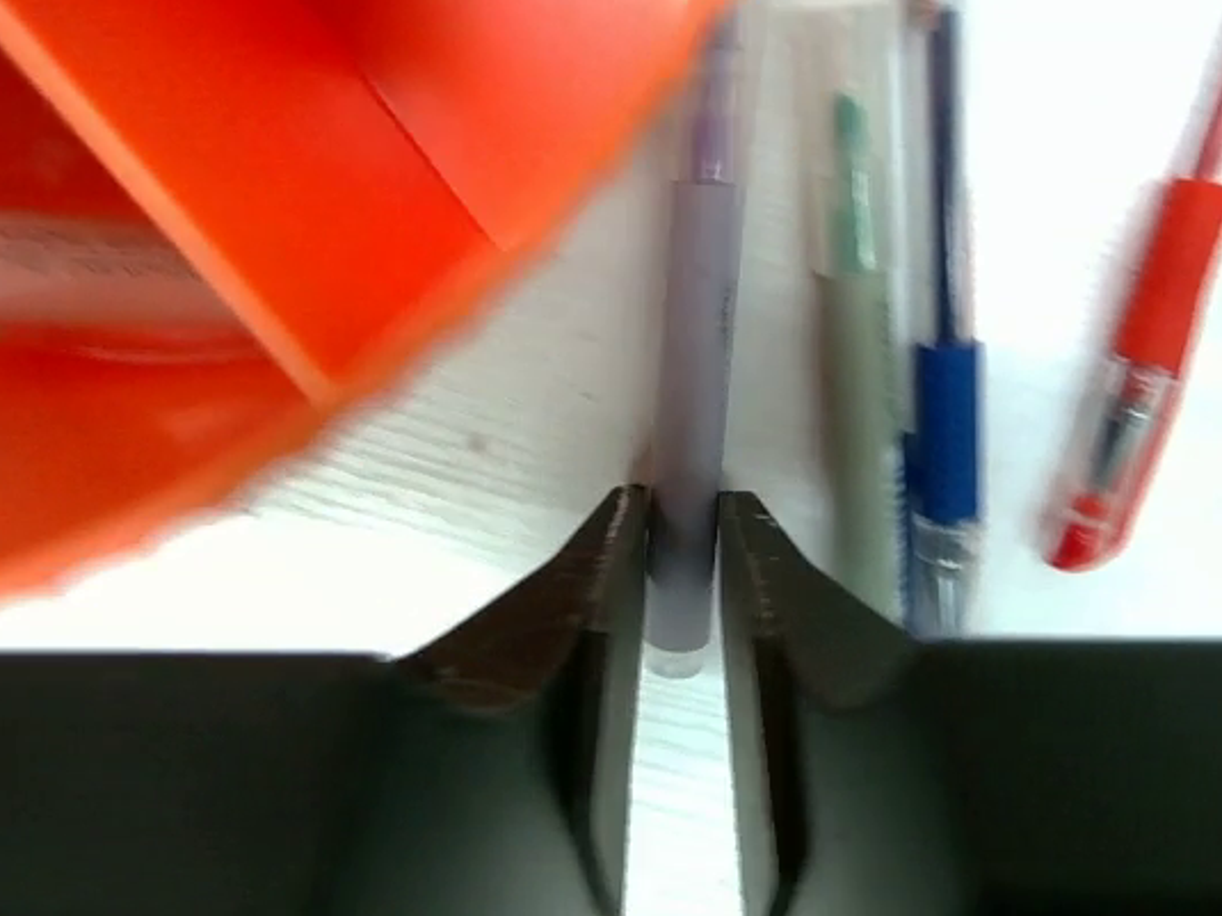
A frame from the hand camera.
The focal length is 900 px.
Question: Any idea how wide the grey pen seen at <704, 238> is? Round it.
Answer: 0.01 metres

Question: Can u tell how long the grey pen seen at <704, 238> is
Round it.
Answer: 0.11 metres

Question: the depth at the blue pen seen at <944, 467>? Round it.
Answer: 0.14 metres

